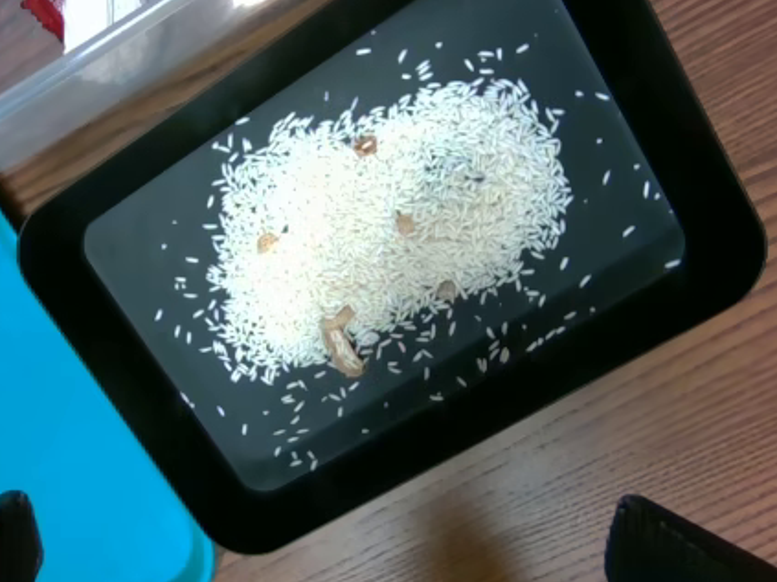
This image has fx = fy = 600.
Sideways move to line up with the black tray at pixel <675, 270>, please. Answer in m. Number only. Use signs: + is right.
+0.166

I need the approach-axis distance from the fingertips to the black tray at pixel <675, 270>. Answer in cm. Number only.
19.1

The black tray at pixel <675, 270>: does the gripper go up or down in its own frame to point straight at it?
down

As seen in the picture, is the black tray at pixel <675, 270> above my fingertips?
yes

